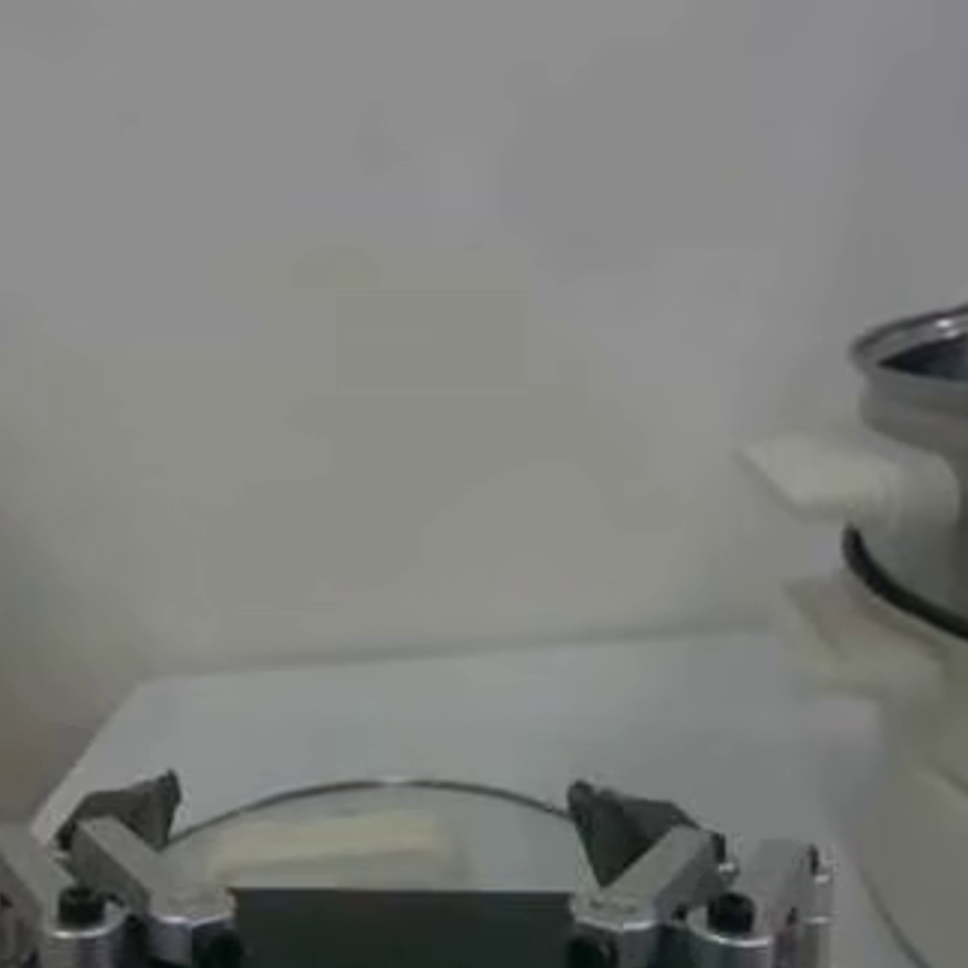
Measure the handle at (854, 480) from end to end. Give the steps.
Physical size ≈ 6.5 cm
Endpoints: (748, 462), (961, 499)
Apparent size = √((961 − 748)² + (499 − 462)²) = 216 px
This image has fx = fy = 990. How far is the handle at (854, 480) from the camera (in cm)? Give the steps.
Depth = focal length × physical size / apparent size = 990 × 6.5 / 216 = 29.8 cm
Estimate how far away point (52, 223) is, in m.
0.652
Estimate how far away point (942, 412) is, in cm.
28.1
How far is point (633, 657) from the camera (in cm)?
63.4
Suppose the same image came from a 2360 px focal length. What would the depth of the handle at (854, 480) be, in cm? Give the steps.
Depth = focal length × physical size / apparent size = 2360 × 6.5 / 216 = 71.0 cm
